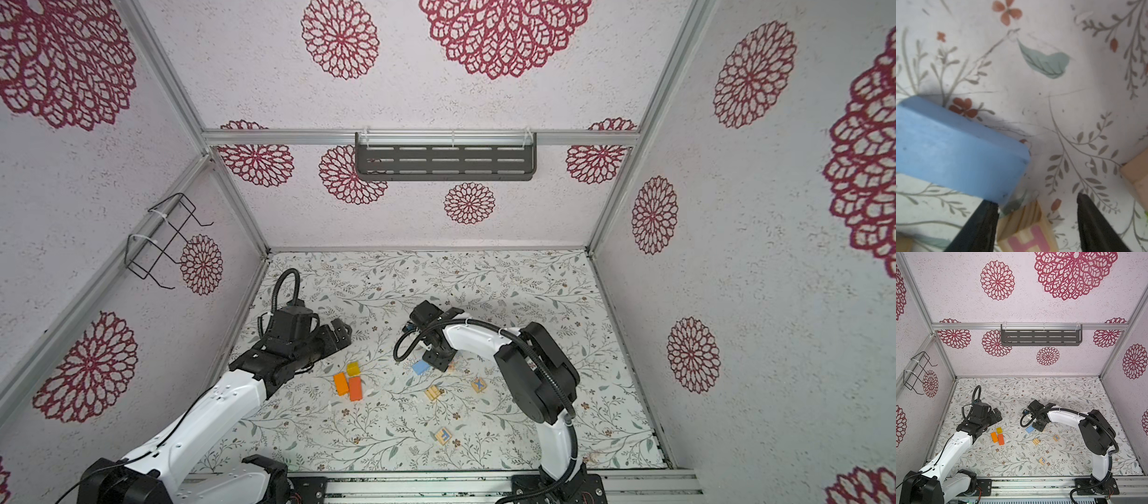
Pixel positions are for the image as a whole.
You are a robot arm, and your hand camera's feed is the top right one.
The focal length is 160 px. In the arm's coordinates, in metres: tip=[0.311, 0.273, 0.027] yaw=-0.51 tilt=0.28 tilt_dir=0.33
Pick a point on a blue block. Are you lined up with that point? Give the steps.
Blue block: at (952, 150)
Where the gripper would land: (1032, 190)
Gap right in the image: about -0.038 m
Gap up in the image: about 0.038 m
Image right, in the arm's axes = (cos(yaw), sin(yaw)) = (cos(-0.51), sin(-0.51)) = (0.873, -0.488)
Image up, in the arm's axes = (-sin(yaw), cos(yaw)) = (0.488, 0.873)
Move = gap right * image right + gap up * image up = -0.038 * (0.873, -0.488) + 0.038 * (0.488, 0.873) = (-0.015, 0.052) m
Goal = tip + move = (0.311, 0.273) + (-0.015, 0.052) = (0.296, 0.325) m
Length of the move = sqrt((-0.015)^2 + 0.052^2) = 0.054 m
Lined up (within 0.02 m)? 0.054 >= 0.02, so no
